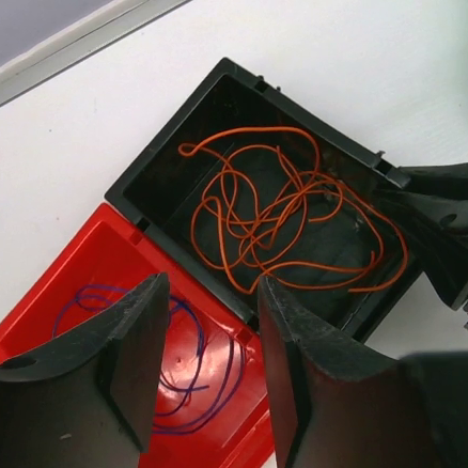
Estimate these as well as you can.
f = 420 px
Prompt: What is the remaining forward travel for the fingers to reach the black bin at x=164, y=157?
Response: About 12.6 cm.

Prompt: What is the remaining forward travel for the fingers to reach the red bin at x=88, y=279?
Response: About 7.8 cm.

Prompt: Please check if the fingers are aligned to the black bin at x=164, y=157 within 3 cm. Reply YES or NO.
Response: NO

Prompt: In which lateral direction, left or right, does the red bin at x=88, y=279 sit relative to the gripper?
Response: left

